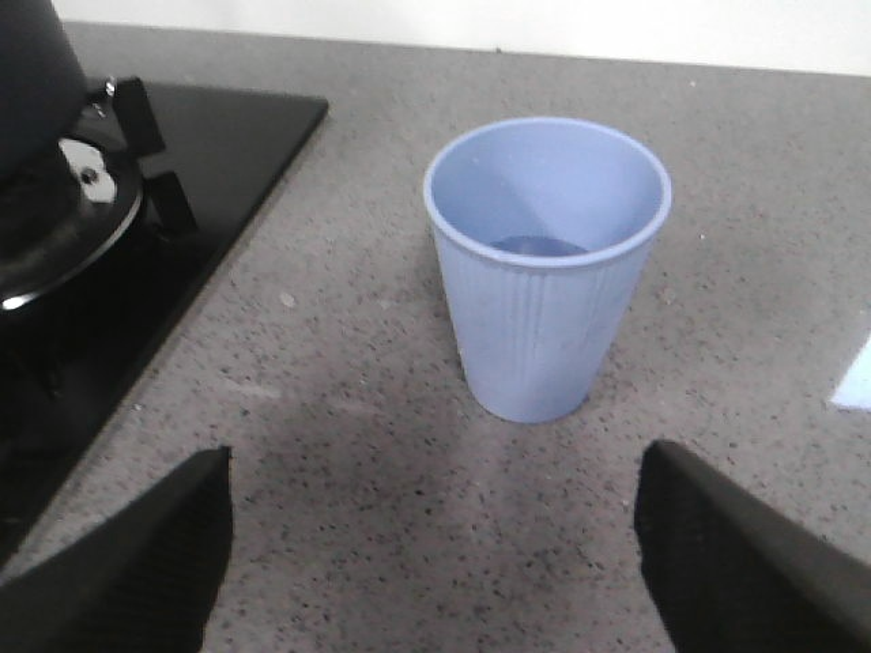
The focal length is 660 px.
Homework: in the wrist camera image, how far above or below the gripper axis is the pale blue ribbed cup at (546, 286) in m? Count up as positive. 0.006
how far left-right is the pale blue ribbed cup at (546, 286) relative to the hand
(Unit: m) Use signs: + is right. 0.034
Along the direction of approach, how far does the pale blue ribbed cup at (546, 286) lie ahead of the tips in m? 0.098
